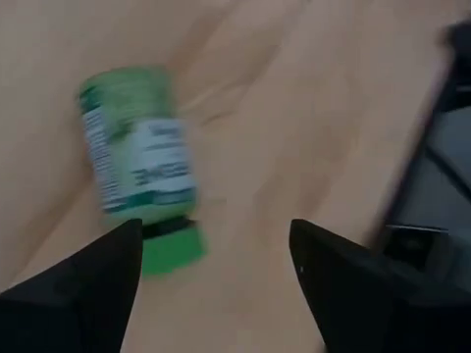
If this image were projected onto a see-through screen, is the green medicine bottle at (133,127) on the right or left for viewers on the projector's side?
left
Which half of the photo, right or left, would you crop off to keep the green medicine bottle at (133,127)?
right
